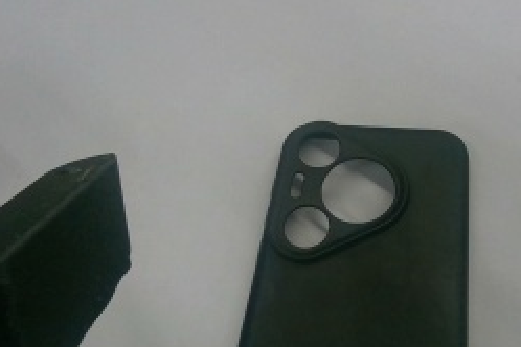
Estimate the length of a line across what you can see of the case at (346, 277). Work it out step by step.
True size ≈ 7.6 cm
Endpoints: (254, 276), (468, 280)
Apparent size = √((468 − 254)² + (280 − 276)²) = 214 px
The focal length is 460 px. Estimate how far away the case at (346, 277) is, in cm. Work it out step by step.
Distance from the camera = focal length × true size / apparent size = 460 × 7.6 / 214 = 16.3 cm
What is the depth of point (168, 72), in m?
0.247
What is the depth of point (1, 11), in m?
0.303
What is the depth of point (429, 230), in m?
0.168
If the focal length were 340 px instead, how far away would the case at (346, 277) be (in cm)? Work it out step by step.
Distance from the camera = focal length × true size / apparent size = 340 × 7.6 / 214 = 12.1 cm
